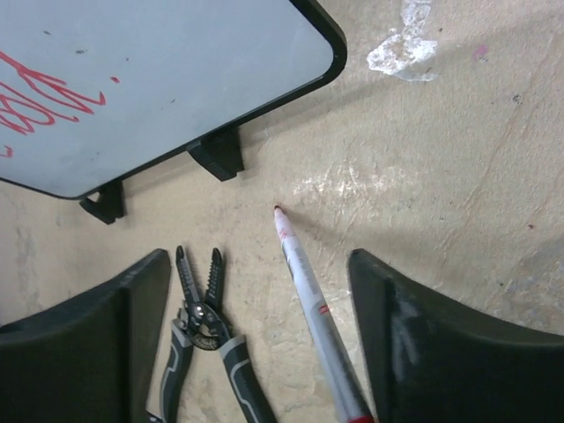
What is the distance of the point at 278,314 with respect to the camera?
8.96 inches

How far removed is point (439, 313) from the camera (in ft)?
0.261

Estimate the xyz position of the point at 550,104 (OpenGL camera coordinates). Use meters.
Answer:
(0.094, 0.038, -0.138)

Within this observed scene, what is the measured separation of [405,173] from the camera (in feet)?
0.567

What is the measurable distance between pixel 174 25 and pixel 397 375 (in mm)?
140

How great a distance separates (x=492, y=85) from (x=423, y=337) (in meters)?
0.113

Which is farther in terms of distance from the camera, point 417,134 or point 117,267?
point 117,267

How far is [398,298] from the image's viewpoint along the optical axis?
93 millimetres

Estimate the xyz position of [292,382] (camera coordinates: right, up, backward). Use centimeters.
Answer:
(0.6, -10.2, -22.6)

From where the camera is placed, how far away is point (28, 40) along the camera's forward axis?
0.508ft

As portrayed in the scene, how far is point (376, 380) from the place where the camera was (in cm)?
10.8

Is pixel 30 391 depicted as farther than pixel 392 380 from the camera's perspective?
No

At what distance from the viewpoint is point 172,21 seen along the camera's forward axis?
0.469 ft

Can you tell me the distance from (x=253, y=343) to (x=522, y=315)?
15.2 centimetres

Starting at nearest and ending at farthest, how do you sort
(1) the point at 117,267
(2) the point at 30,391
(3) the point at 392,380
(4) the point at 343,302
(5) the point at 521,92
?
(2) the point at 30,391
(3) the point at 392,380
(5) the point at 521,92
(4) the point at 343,302
(1) the point at 117,267

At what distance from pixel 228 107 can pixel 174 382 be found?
0.218m

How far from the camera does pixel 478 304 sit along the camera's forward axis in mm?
158

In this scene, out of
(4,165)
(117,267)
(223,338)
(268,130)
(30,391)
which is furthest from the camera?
(117,267)

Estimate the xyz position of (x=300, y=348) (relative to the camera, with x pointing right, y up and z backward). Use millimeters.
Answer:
(11, -79, -219)

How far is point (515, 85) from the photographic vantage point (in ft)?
0.473

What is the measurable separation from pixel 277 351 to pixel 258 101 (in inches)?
5.72

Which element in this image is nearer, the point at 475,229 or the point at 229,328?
the point at 475,229

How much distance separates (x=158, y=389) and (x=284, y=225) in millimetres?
217
